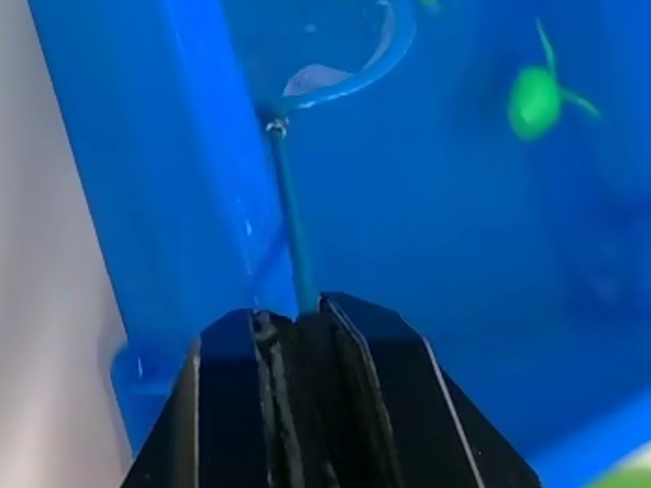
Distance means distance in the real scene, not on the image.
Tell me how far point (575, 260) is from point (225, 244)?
0.174 m

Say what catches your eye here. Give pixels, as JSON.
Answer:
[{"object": "net", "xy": [317, 43]}]

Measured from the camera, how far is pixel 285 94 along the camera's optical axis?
0.627ft

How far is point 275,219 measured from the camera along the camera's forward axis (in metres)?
0.112

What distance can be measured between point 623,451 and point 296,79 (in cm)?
11.5

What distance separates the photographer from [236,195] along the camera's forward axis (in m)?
0.109

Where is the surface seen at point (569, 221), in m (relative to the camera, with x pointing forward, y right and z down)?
(0.256, 0.080, -0.007)

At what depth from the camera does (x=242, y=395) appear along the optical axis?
0.067 meters

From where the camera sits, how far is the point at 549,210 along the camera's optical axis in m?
0.250

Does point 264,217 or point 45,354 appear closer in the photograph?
point 264,217

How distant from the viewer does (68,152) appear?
0.185 m

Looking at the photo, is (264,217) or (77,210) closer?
(264,217)

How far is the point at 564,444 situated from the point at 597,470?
0.012 metres

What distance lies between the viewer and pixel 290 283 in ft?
0.375

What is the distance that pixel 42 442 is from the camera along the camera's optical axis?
0.168 m

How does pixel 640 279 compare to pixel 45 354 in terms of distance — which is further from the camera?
pixel 640 279

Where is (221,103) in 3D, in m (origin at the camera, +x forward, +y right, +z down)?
(0.111, -0.016, -0.021)
